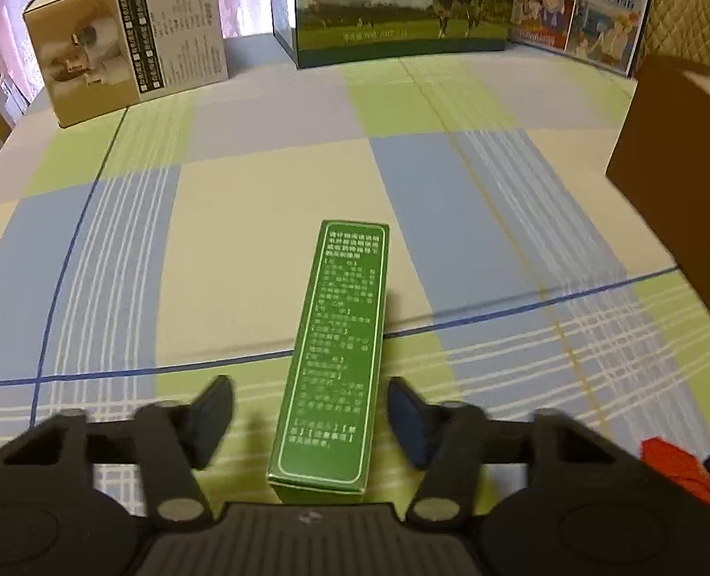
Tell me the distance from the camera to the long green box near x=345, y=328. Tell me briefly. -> Roughly 15.3 cm.
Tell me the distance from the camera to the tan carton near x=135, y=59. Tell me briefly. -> Roughly 32.0 cm.
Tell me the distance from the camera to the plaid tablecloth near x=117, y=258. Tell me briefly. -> Roughly 23.7 cm.
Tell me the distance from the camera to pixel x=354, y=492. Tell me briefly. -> Roughly 11.9 cm.
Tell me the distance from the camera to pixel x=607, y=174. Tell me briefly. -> Roughly 30.8 cm.
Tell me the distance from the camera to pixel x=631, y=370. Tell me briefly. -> Roughly 20.3 cm.
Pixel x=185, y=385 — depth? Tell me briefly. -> Close to 19.2 cm.
